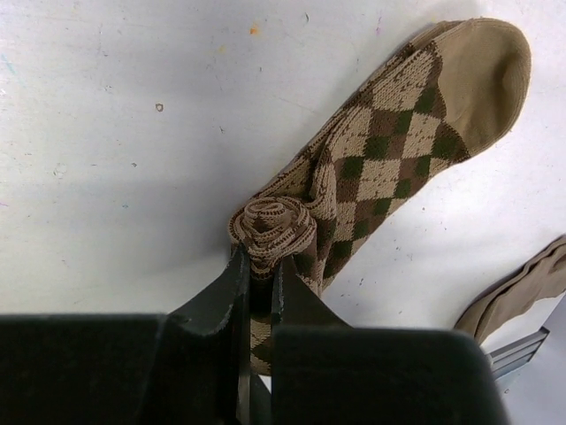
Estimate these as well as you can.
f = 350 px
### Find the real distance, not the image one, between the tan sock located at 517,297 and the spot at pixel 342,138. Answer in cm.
33.1 cm

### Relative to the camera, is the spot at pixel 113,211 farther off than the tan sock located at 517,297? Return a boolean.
false

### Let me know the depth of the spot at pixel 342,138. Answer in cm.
15.7 cm

